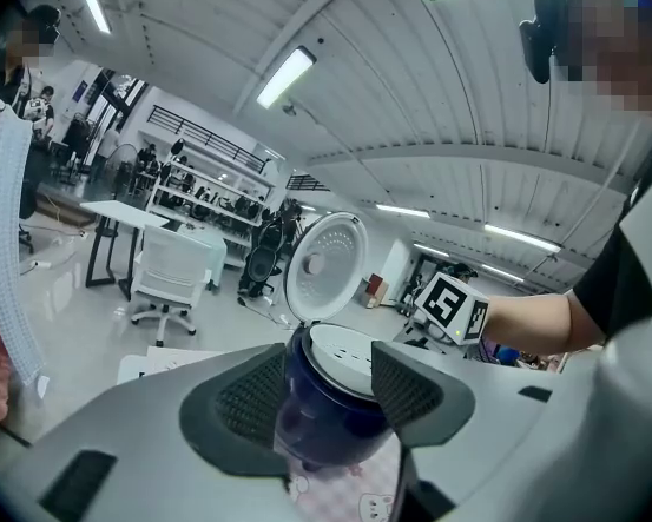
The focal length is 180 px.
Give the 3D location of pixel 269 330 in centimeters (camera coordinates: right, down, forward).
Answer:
(-67.1, 83.1, 199.7)

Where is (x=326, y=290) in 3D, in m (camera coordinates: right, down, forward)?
(0.000, 0.074, 0.441)

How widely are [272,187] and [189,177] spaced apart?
1608 mm

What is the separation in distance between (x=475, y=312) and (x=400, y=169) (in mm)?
3195

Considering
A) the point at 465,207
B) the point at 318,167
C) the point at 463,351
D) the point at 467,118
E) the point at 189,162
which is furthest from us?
the point at 318,167

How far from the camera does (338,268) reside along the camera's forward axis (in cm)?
45.0

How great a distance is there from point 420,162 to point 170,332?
141.86 inches

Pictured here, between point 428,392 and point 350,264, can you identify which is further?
point 350,264

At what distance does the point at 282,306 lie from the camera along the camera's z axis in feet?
9.008

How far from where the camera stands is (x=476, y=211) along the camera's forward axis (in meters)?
2.658

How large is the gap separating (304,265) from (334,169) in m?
3.817

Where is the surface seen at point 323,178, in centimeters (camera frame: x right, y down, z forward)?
(-5.6, -196.5, 399.5)

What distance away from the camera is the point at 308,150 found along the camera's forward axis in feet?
11.207

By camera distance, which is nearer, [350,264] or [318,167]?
[350,264]

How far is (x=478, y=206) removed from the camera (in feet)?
8.202

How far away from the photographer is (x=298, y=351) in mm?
294

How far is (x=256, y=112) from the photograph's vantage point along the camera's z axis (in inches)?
98.51

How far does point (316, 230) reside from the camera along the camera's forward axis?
0.328 meters

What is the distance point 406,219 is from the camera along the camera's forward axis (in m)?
4.467

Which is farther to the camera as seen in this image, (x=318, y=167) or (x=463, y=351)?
(x=318, y=167)

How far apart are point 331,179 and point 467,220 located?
3184 mm

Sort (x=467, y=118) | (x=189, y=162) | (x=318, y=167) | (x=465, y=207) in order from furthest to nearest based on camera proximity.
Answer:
1. (x=318, y=167)
2. (x=465, y=207)
3. (x=189, y=162)
4. (x=467, y=118)

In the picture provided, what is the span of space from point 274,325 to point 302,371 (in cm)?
209.8
